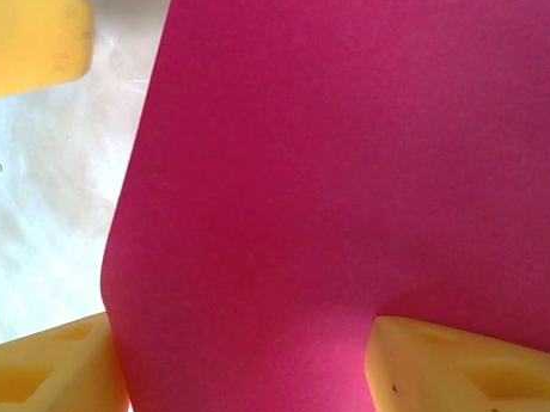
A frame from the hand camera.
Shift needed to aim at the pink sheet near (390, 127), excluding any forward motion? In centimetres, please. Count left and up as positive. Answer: (-2.2, +4.2)
